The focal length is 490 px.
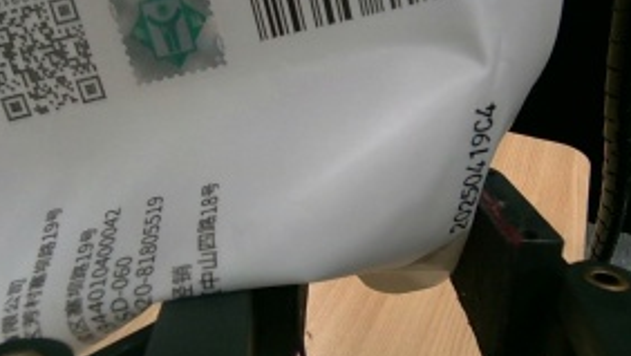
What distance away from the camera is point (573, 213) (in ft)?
1.010

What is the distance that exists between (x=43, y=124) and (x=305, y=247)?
43mm

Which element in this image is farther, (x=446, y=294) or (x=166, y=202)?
(x=446, y=294)

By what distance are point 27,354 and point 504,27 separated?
7.1 centimetres

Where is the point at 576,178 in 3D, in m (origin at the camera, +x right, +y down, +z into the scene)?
(0.188, 0.000, 0.343)

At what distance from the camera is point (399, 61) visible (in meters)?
0.066

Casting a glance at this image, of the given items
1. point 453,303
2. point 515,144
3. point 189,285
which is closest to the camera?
point 189,285

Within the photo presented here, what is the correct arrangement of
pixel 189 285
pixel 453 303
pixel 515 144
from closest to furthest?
pixel 189 285 → pixel 453 303 → pixel 515 144

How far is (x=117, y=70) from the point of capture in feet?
0.233

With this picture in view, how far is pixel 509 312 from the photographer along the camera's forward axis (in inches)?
2.82

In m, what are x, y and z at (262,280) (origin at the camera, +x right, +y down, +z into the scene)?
(-0.007, 0.014, 0.065)

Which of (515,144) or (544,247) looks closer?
(544,247)

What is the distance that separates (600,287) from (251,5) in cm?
6.2

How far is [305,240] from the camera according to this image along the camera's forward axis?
0.064 meters

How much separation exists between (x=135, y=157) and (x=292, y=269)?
0.029 meters

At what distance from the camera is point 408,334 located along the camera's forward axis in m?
0.230

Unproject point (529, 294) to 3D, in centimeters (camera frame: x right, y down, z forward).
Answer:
(3.2, 1.7, 7.1)

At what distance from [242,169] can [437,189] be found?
0.090 feet

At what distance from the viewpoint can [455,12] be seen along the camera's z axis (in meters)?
0.063

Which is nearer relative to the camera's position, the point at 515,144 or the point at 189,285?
the point at 189,285

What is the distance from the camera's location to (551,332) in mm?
72

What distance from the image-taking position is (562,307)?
69 mm
